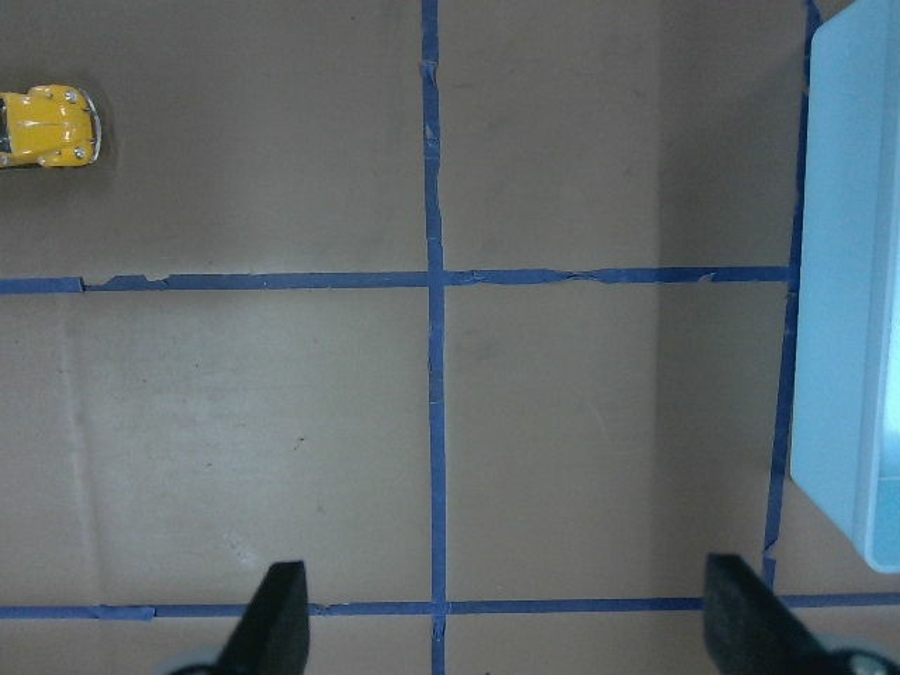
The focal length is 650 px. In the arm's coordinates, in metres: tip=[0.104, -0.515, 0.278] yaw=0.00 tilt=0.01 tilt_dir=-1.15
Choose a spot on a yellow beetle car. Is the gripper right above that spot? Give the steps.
Yellow beetle car: pixel (48, 123)
Spot straight below the gripper: (469, 371)
Error right in the picture ≈ -0.244 m
Error up in the picture ≈ 0.161 m
Picture right, in the arm's axes = (cos(yaw), sin(yaw)) = (cos(0.00), sin(0.00)) = (1.000, 0.000)
Picture up, in the arm's axes = (-sin(yaw), cos(yaw)) = (0.000, 1.000)
Move = error right × picture right + error up × picture up = -0.244 × (1.000, 0.000) + 0.161 × (0.000, 1.000) = (-0.244, 0.161) m
Goal = tip + move = (0.104, -0.515) + (-0.244, 0.161) = (-0.140, -0.354) m
Length of the move = √((-0.244)² + 0.161²) = 0.292 m
Lined up (within 0.02 m)? 0.292 ≥ 0.02, so no
